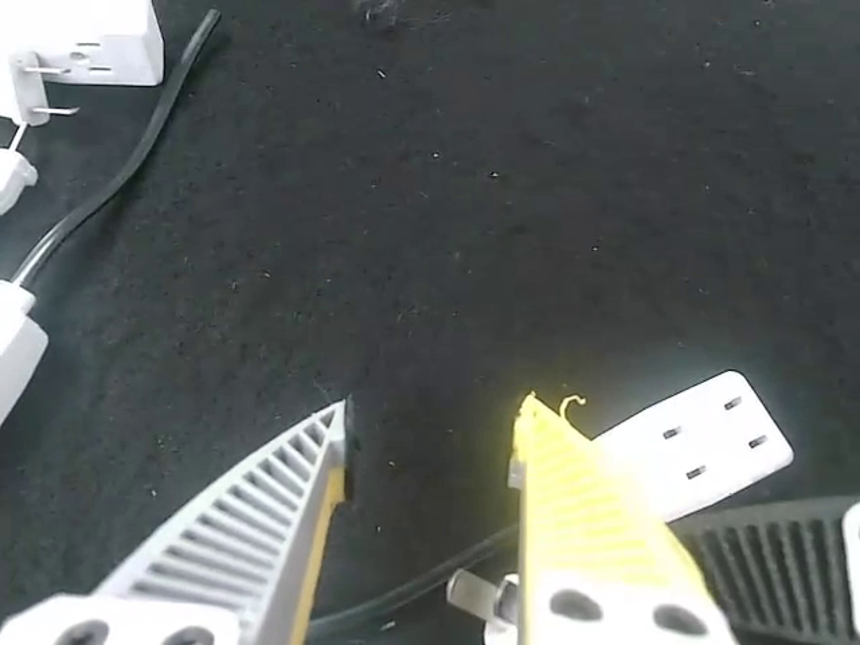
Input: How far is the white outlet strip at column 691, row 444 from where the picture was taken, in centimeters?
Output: I'd say 16.8 centimeters.
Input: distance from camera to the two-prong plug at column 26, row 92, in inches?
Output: 7.9 inches.
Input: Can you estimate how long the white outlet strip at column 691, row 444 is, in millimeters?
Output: close to 42 millimeters
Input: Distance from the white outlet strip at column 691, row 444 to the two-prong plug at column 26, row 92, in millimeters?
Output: Approximately 232 millimeters.
